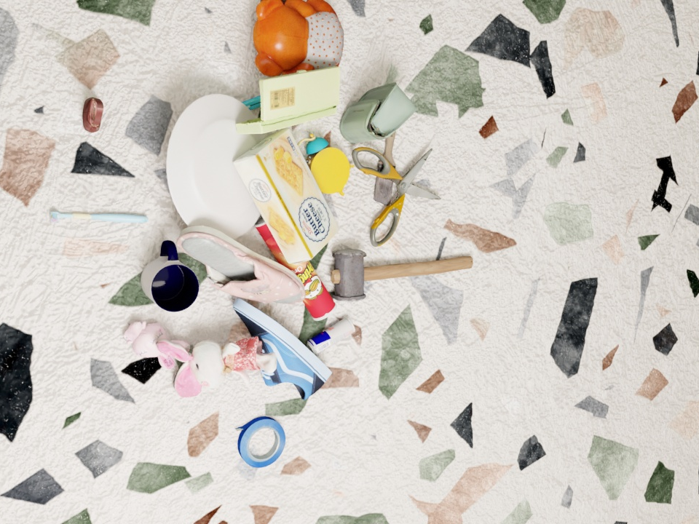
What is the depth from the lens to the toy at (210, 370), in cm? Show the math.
Opposite edges: (157, 343), (276, 367)
True size across the view ≈ 20.8 cm
Size in pixels = √((276 - 157)² + (367 - 343)²) = 121 px
Focal length ≈ 670 px
Distance from the camera = focal length · true size / size in pixels = 670 · 20.8 / 121 = 115.2 cm
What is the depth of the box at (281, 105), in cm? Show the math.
Opposite edges: (235, 125), (337, 105)
True size across the view ≈ 17.5 cm
Size in pixels = √((337 - 235)² + (125 - 105)²) = 104 px
Distance from the camera = focal length · true size / size in pixels = 670 · 17.5 / 104 = 112.7 cm
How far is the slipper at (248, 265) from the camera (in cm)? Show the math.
Opposite edges: (180, 236), (301, 301)
True size across the view ≈ 23.4 cm
Size in pixels = √((301 - 180)² + (301 - 236)²) = 137 px
Distance from the camera = focal length · true size / size in pixels = 670 · 23.4 / 137 = 114.4 cm
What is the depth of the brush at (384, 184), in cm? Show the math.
Opposite edges: (388, 137), (384, 205)
True size across the view ≈ 13.1 cm
Size in pixels = √((388 - 384)² + (205 - 137)²) = 68 px
Distance from the camera = focal length · true size / size in pixels = 670 · 13.1 / 68 = 129.1 cm
